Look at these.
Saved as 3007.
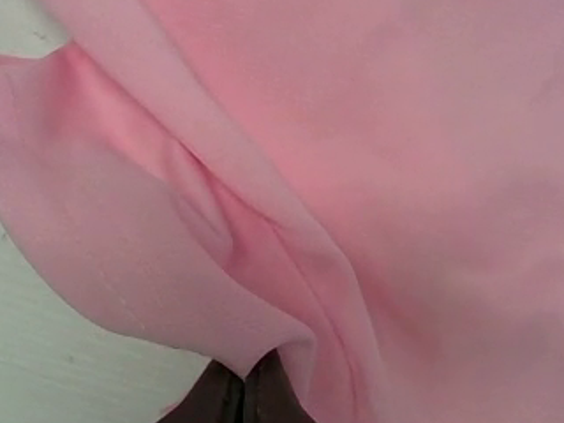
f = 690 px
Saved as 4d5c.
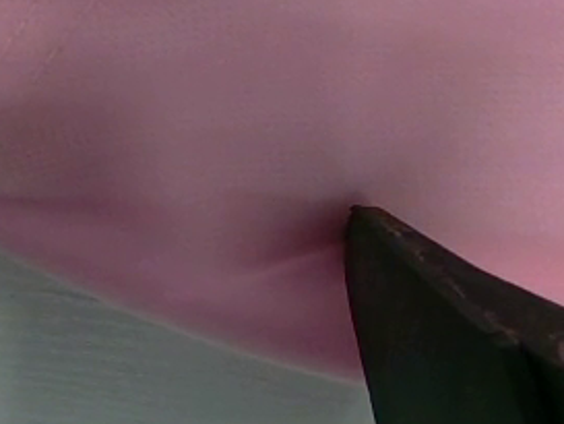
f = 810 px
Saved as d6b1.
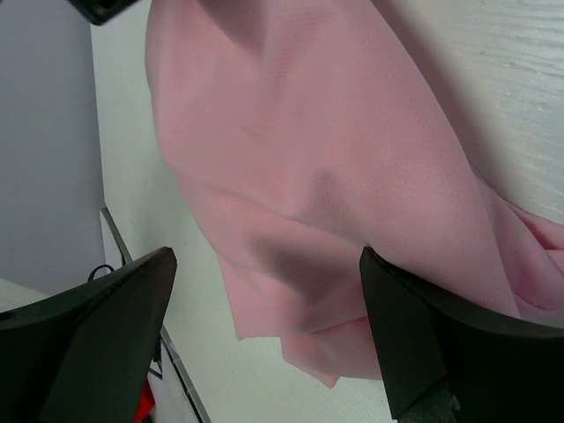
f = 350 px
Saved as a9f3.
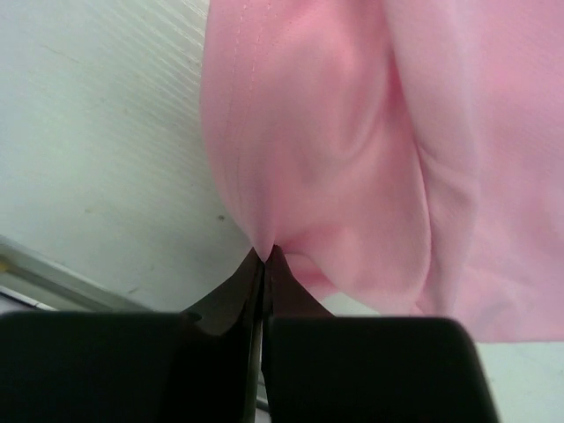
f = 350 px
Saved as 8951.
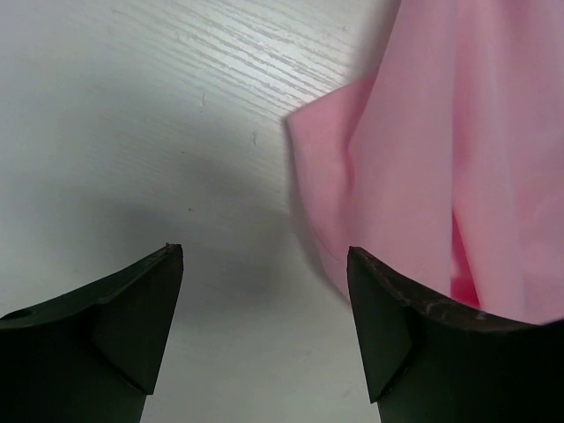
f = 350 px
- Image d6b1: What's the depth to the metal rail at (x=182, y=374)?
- 19 inches
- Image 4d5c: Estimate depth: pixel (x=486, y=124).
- 6 inches
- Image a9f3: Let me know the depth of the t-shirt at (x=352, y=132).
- 5 inches
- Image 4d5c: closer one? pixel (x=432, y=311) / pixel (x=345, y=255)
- Pixel (x=432, y=311)
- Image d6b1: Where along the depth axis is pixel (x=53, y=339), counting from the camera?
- 3 inches
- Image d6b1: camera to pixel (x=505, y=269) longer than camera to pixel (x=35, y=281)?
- No
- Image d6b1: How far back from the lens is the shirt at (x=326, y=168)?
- 5 inches
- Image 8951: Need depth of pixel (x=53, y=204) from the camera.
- 7 inches
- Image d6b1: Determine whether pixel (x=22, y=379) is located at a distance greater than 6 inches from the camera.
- No
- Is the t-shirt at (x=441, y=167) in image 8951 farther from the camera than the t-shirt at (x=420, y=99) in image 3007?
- No
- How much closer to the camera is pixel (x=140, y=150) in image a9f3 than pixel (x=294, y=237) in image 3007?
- 2 inches
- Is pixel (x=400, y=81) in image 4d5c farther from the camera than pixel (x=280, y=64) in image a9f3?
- Yes
